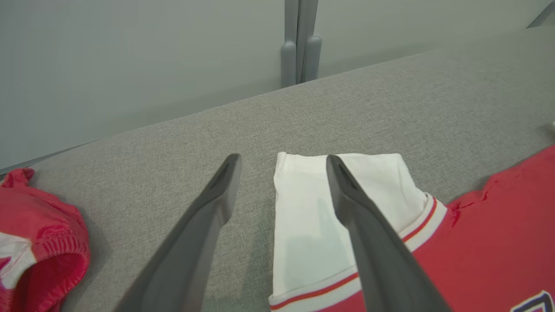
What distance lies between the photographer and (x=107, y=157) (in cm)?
22.6

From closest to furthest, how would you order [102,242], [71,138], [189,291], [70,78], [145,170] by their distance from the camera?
[189,291], [102,242], [145,170], [70,78], [71,138]

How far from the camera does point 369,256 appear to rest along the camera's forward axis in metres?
0.064

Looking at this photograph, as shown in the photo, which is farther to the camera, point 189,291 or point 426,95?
point 426,95

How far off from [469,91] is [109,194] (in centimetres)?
43.0

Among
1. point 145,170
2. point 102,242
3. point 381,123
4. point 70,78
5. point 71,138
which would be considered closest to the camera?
point 102,242

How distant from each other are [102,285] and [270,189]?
0.516ft

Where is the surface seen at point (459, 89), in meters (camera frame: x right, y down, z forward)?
(0.235, -0.076, 0.263)

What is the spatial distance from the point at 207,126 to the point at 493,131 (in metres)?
0.324

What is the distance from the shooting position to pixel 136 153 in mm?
228

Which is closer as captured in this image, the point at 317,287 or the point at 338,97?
the point at 317,287

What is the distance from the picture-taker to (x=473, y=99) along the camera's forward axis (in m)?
0.253

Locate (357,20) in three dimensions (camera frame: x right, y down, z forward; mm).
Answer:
(196, -317, 510)

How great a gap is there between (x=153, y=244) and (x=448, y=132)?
31.5 cm

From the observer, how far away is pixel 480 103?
0.249 meters

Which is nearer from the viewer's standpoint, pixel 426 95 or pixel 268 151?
pixel 268 151

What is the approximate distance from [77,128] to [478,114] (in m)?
0.796

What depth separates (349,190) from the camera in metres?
0.081

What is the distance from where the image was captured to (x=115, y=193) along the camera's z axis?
7.92 inches

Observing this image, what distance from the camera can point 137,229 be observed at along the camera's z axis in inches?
7.20

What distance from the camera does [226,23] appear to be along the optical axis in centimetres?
42.6

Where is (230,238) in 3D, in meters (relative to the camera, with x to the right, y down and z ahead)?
(-0.040, 0.075, 0.177)

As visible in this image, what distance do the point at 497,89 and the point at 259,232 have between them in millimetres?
349
